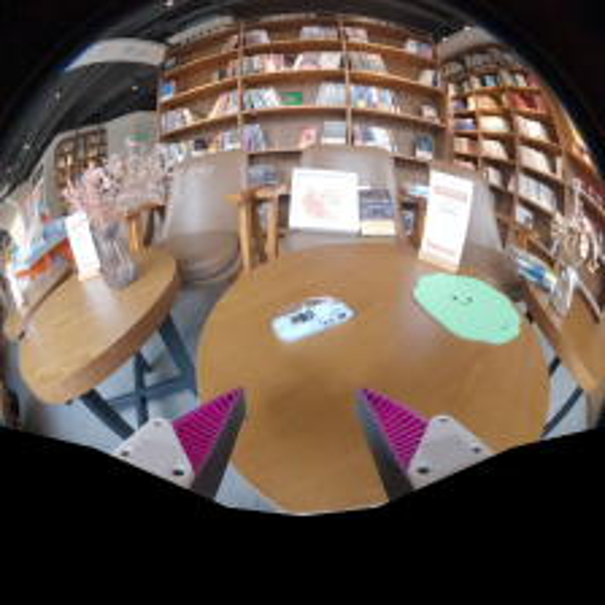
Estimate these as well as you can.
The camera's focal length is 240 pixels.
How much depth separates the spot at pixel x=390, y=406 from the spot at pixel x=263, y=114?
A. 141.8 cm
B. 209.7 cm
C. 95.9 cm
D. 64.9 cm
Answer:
A.
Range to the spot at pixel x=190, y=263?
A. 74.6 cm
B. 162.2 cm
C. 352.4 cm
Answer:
A.
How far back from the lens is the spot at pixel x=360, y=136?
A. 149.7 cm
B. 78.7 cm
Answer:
A.
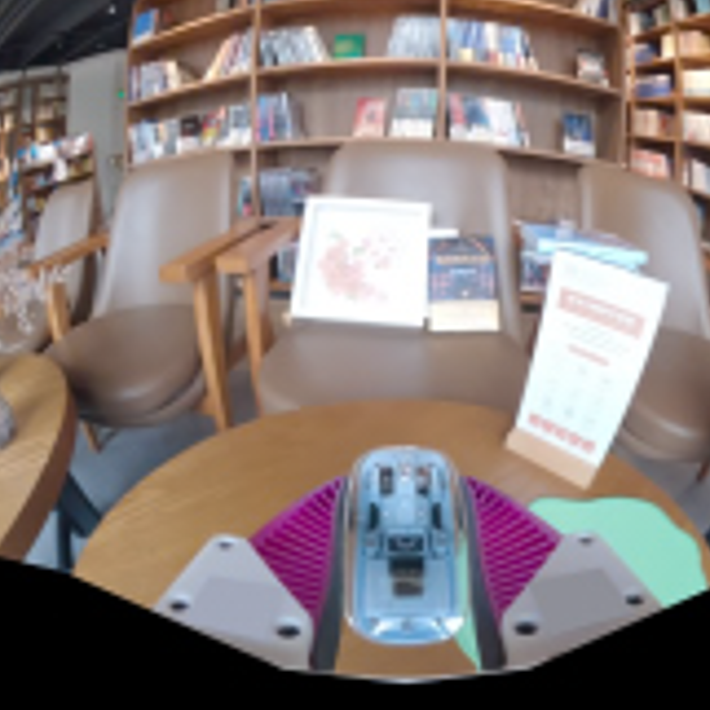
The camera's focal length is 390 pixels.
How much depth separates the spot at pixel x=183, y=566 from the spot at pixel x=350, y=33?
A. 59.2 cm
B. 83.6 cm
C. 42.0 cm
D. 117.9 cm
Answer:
D.
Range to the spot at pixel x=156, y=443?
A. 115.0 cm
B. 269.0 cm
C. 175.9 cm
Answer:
A.
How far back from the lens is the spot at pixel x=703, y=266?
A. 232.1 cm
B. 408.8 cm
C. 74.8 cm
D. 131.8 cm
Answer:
C.
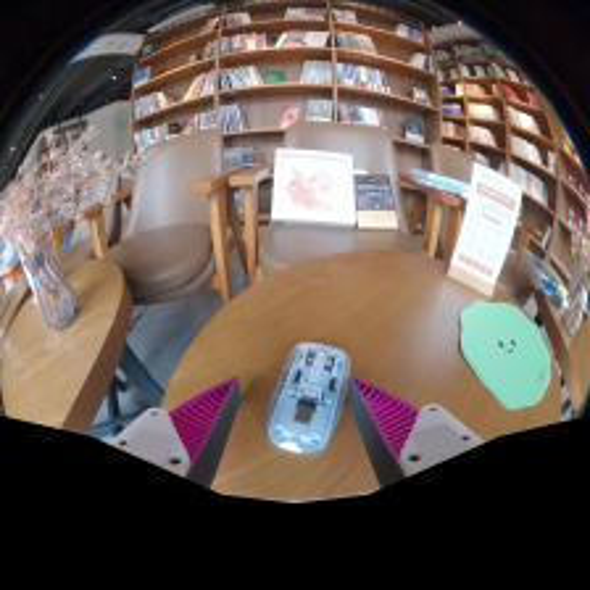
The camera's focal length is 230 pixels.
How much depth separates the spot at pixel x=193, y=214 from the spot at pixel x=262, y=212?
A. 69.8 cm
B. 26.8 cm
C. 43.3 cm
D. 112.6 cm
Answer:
D.
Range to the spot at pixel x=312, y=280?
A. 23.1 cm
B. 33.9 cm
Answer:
B.
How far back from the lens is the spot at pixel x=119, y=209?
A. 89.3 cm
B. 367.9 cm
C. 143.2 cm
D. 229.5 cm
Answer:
A.
